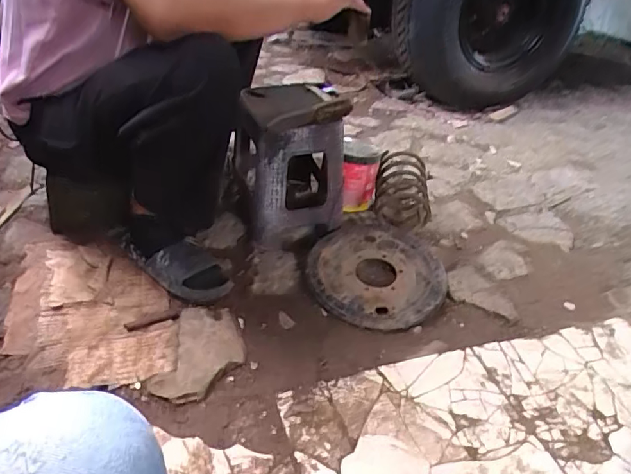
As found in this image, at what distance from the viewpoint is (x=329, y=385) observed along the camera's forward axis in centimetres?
92.4

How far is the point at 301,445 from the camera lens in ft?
2.704

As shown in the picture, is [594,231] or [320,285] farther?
[594,231]

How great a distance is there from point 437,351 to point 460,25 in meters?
1.163

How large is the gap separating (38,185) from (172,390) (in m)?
0.727

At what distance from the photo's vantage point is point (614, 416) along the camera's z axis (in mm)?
904

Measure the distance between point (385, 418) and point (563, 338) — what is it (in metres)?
0.435

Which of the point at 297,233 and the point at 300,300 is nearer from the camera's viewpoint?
the point at 300,300

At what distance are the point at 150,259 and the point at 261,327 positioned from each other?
0.274 m

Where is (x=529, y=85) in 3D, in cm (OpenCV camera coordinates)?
(77.7, -55.2, 189.1)

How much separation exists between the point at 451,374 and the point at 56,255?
0.831 metres

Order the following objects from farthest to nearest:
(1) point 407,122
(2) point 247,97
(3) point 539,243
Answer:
(1) point 407,122, (3) point 539,243, (2) point 247,97

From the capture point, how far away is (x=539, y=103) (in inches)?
81.32

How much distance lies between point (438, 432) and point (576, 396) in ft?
0.919

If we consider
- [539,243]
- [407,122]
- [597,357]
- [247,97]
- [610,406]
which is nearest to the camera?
[610,406]

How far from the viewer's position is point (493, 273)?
1.165 meters

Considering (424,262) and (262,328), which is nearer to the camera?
(262,328)

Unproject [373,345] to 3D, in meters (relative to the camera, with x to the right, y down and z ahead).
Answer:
(0.111, 0.209, 0.987)

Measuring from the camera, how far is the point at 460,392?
0.925m

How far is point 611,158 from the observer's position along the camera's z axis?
1.774 m

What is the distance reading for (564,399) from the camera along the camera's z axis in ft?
3.037

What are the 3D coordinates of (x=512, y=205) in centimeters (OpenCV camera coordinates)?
(56.0, -9.0, 147.7)

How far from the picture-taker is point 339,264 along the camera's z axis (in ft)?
3.772
